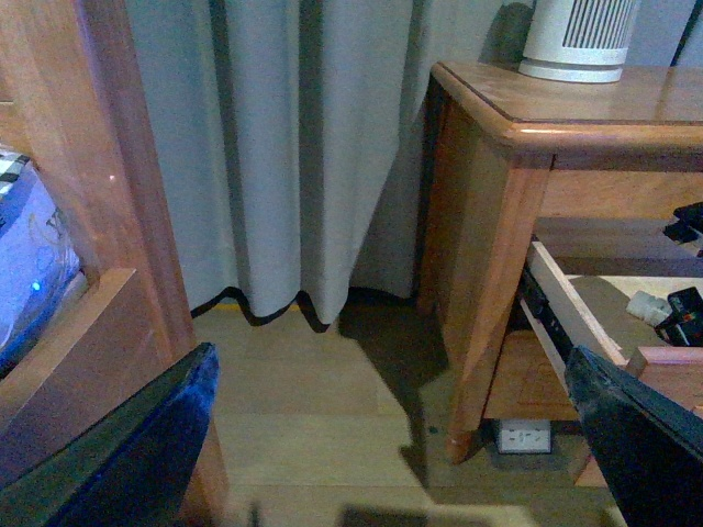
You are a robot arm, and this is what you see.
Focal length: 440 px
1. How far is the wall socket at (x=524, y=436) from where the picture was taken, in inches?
about 25.6 inches
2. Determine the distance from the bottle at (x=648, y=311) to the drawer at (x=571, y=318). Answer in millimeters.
about 108 millimeters
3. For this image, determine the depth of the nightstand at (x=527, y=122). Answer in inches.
about 14.7 inches
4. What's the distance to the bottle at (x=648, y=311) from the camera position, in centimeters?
about 39.5 centimeters
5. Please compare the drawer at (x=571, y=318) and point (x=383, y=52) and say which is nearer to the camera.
the drawer at (x=571, y=318)
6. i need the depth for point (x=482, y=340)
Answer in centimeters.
about 50.0 centimeters
